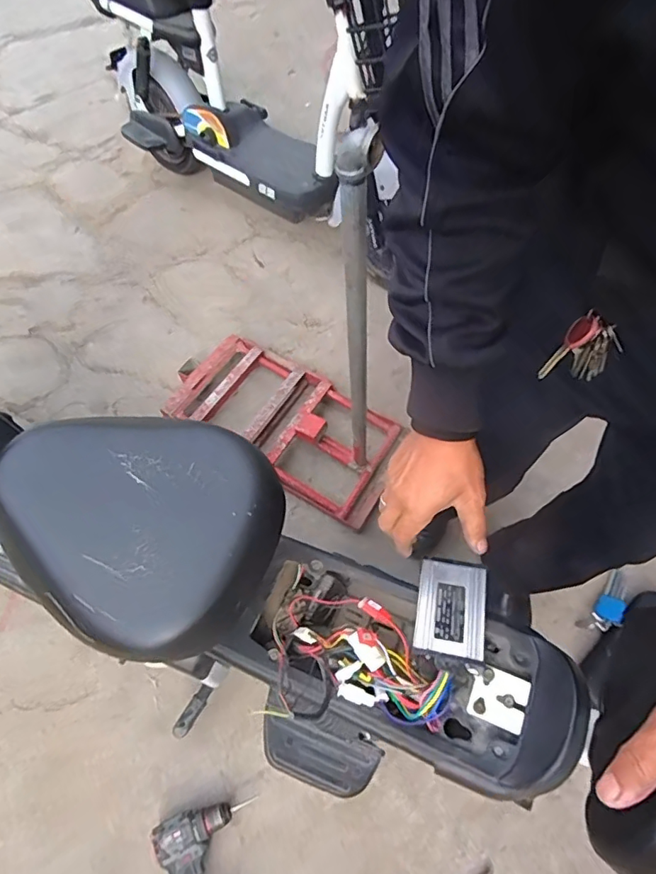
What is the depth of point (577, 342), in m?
0.485
